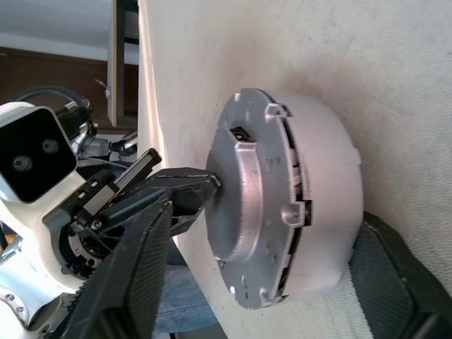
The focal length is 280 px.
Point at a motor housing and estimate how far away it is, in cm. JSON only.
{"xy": [325, 176], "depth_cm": 7.8}
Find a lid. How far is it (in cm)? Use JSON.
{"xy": [258, 205], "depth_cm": 9.4}
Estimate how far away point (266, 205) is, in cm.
9.0
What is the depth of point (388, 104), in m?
0.09
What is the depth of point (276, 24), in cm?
14.7
